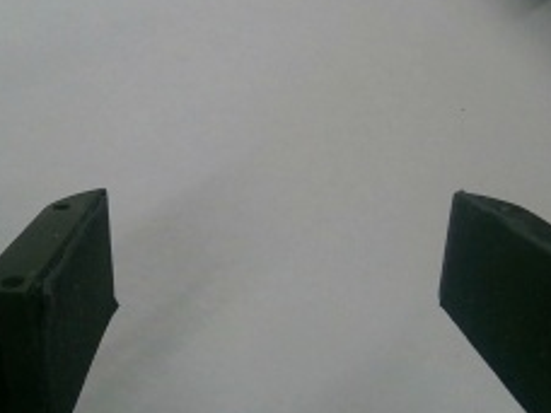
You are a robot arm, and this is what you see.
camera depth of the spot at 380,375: 18 centimeters
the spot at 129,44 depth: 20 centimeters
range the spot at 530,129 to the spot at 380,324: 16 centimeters
